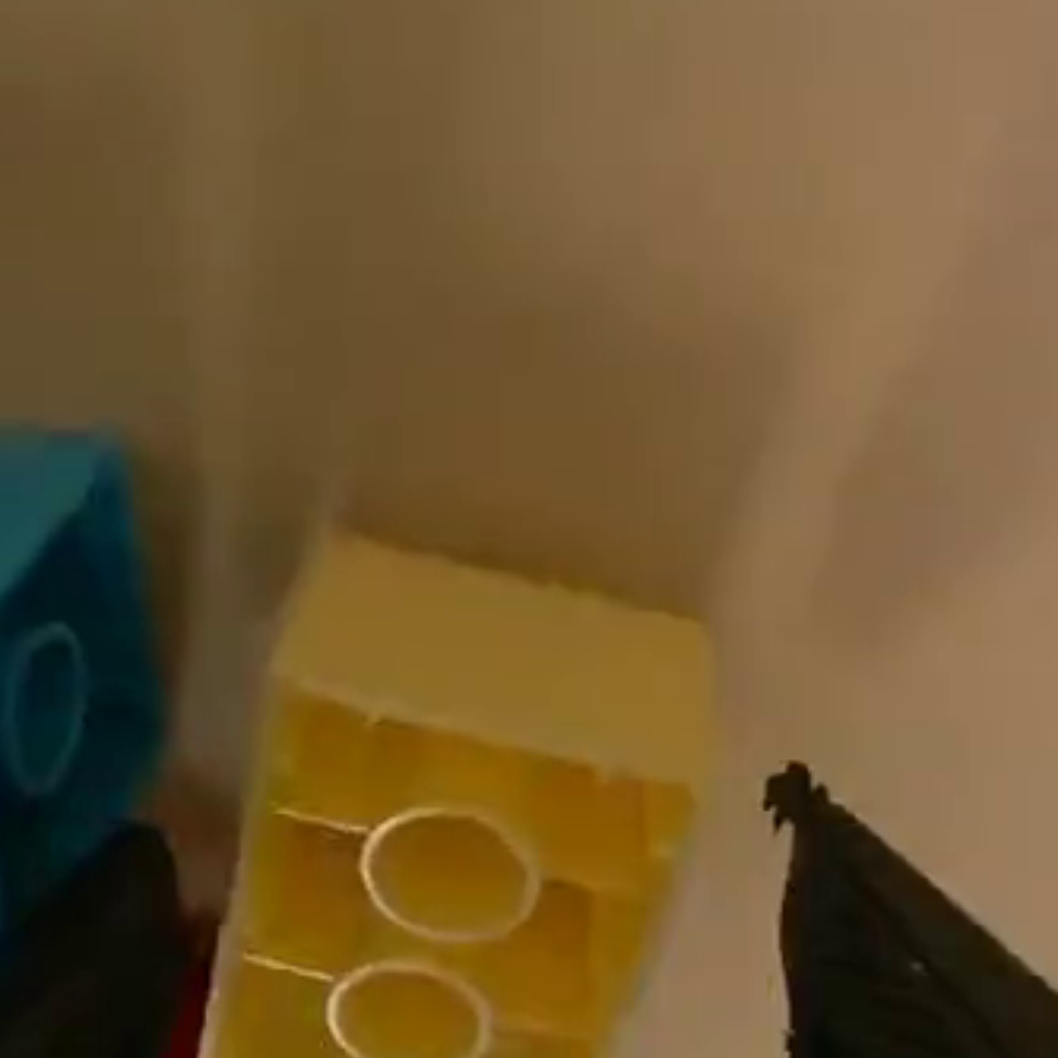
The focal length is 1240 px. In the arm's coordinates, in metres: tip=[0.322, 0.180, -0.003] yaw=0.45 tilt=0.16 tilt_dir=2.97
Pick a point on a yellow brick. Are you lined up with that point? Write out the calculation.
Yellow brick: at (445, 879)
Going straight down, the gripper lands at: (483, 879)
Offset right in the image ≈ -0.003 m
Offset up in the image ≈ 0.000 m
Image right, in the arm's axes = (cos(yaw), sin(yaw)) = (cos(0.45), sin(0.45)) = (0.900, 0.435)
Image up, in the arm's axes = (-sin(yaw), cos(yaw)) = (-0.435, 0.900)
Move = offset right × image right + offset up × image up = -0.003 × (0.900, 0.435) + 0.000 × (-0.435, 0.900) = (-0.003, -0.001) m
Goal = tip + move = (0.322, 0.180) + (-0.003, -0.001) = (0.319, 0.179) m
Distance to move = √((-0.003)² + (-0.001)²) = 0.003 m
Lined up (within 0.02 m)? 0.003 < 0.02, so yes
